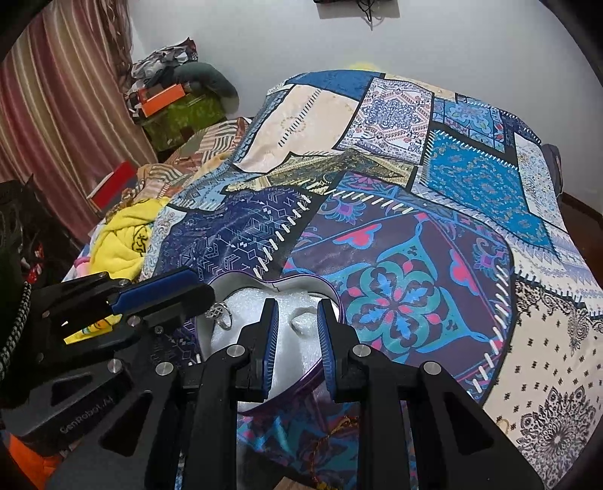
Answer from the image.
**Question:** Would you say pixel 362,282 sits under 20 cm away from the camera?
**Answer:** yep

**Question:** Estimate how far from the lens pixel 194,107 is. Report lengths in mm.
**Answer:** That's 1202 mm.

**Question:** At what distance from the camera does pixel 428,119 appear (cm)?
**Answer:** Close to 39 cm.

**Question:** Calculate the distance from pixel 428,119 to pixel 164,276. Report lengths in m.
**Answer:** Best guess: 0.54 m.

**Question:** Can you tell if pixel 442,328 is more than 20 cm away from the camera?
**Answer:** nope

